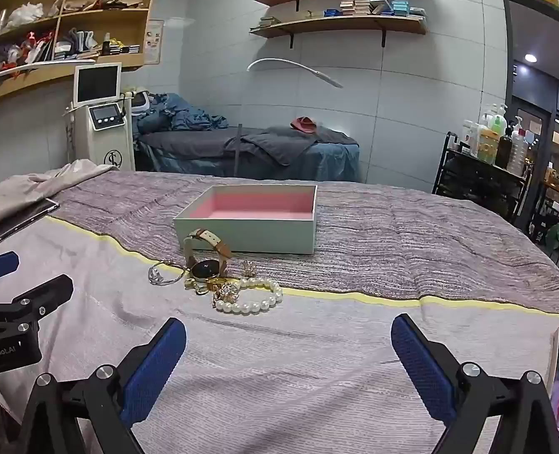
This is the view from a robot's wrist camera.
Input: What's the as-the-crow-flies distance from the point at 186,307 to the point at 507,255, in inches? Use a full sentence.
Output: A straight line from the point at 186,307 to the point at 507,255 would be 20.5 in long.
Input: Estimate how far from the lens the point at 179,424 is. Measure in inches. Use a full sentence.
Output: The estimated depth of the point at 179,424 from the camera is 4.9 in.
Input: Depth estimate for the point at 507,255, please. Measure in inches. Use a full sentence.
Output: In camera coordinates, the point at 507,255 has a depth of 12.9 in.
Input: How much distance lies between the point at 245,77 and the point at 179,424, point to point, in inches? Use a full sentence.
Output: The actual distance between the point at 245,77 and the point at 179,424 is close to 89.3 in.
